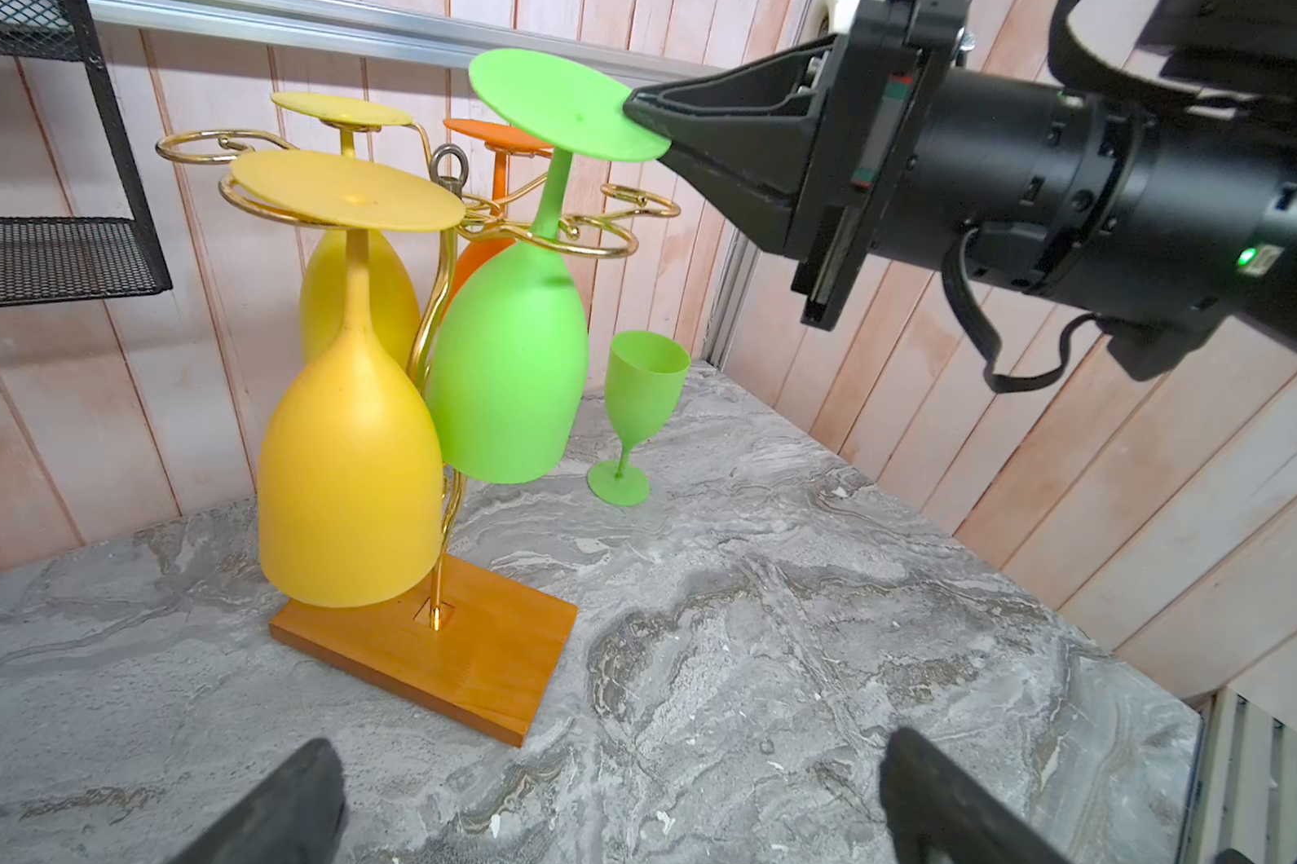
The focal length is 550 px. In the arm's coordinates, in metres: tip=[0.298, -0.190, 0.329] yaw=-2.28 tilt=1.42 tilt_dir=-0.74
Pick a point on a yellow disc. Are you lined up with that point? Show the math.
Yellow disc: at (346, 192)
Going straight down, the gripper lands: below the picture
Error right in the picture ≈ -0.102 m
Error up in the picture ≈ 0.162 m
Picture right, in the arm's axes = (cos(yaw), sin(yaw)) = (cos(-2.28), sin(-2.28)) = (-0.651, -0.759)
Picture up, in the arm's axes = (-sin(yaw), cos(yaw)) = (0.759, -0.651)
Move = error right × picture right + error up × picture up = -0.102 × (-0.651, -0.759) + 0.162 × (0.759, -0.651) = (0.189, -0.028) m
Goal = tip + move = (0.298, -0.190) + (0.189, -0.028) = (0.487, -0.218) m
Length of the move = √(0.189² + (-0.028)²) = 0.191 m
Lined up (within 0.02 m)? 0.191 ≥ 0.02, so no
